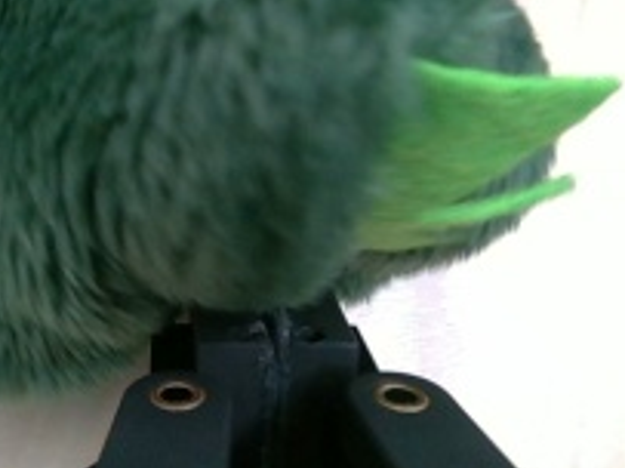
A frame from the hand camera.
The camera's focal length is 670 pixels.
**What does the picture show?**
A fuzzy dark green object with bright green felt-like pieces sits right at the tips of a black gripper, against a pale background.

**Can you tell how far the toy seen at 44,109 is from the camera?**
Somewhere near 7.3 centimeters.

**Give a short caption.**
Black gripper at a fuzzy green plush

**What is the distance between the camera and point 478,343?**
Looks like 14.9 centimeters.

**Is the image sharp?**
No, it's rather blurry.

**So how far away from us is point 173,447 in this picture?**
I'd say 6.1 centimeters.

